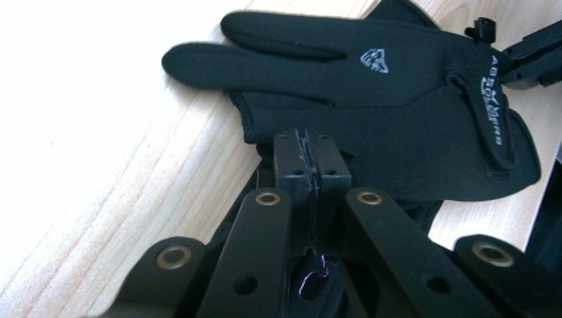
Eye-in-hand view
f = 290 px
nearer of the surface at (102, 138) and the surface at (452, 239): The surface at (102, 138)
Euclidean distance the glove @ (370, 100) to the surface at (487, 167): 7.5 cm
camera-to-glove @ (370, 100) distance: 13.8 cm
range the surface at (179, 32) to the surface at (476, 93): 16.0 cm
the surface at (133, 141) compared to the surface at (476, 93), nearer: The surface at (133, 141)
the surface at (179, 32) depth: 14.1 cm
